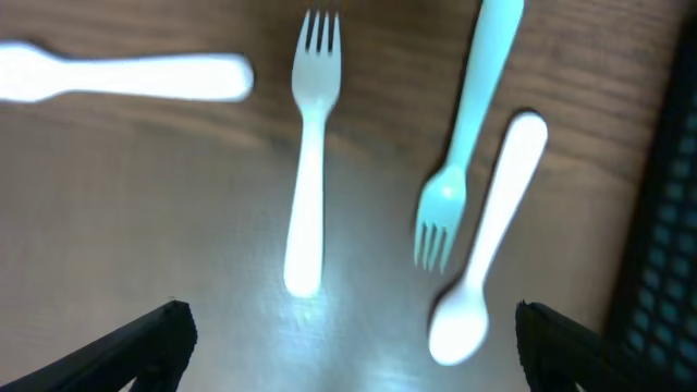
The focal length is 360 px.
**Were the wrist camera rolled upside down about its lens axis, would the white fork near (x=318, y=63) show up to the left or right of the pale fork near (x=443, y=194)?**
right

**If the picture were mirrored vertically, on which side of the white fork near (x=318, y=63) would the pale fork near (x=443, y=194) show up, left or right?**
right

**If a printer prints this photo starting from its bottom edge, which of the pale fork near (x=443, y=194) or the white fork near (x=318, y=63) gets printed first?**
the pale fork

